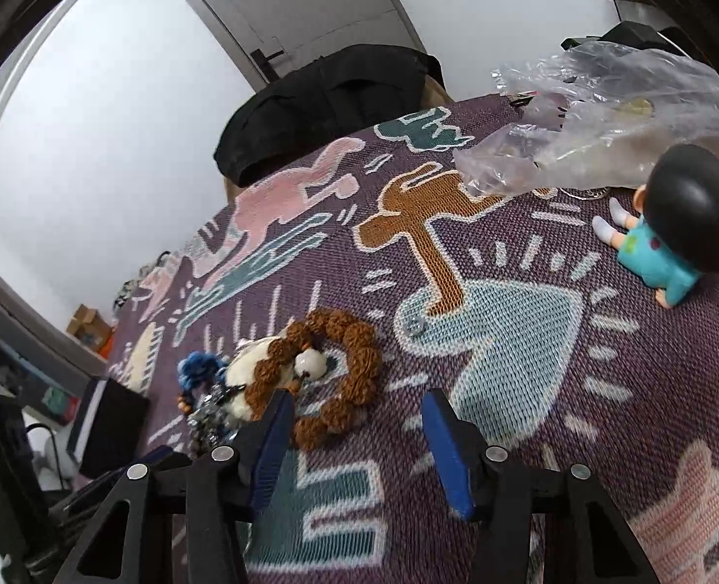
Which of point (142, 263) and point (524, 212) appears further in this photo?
point (142, 263)

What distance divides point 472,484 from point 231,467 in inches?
2.53

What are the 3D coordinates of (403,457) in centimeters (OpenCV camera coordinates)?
(2.2, 8.1, 13.2)

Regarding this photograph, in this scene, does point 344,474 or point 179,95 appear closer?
point 344,474

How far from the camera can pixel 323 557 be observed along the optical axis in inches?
4.20

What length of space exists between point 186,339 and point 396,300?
25.0cm

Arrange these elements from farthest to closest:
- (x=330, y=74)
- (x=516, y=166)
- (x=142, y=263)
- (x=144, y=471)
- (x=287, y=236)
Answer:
(x=142, y=263)
(x=330, y=74)
(x=287, y=236)
(x=516, y=166)
(x=144, y=471)

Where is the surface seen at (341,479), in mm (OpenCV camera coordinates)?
(-9, 97, 136)

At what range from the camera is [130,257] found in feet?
5.335

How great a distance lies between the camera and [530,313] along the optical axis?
0.150m

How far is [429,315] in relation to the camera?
18.1 centimetres

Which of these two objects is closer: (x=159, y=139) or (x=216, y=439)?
(x=216, y=439)

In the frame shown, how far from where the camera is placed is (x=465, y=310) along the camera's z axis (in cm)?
17.1

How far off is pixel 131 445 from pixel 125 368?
18.2cm

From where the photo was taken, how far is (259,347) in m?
0.212

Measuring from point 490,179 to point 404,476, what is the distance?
0.202m

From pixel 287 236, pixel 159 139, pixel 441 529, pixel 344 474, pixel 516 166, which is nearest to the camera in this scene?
pixel 441 529

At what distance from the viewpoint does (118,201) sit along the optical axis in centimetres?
136.9

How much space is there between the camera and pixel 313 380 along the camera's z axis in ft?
0.596

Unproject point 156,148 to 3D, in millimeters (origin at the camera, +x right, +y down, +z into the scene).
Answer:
(-1117, -831, 1268)

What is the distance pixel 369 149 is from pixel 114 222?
6.353 ft

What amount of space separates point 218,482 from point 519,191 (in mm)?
238

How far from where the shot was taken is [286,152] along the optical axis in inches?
21.39
